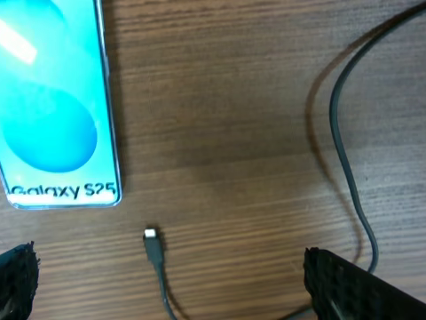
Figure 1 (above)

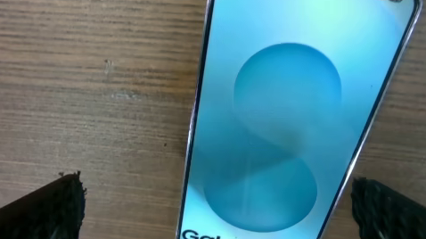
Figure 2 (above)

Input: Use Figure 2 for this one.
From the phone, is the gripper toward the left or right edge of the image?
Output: Left
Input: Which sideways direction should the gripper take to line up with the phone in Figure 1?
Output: Left
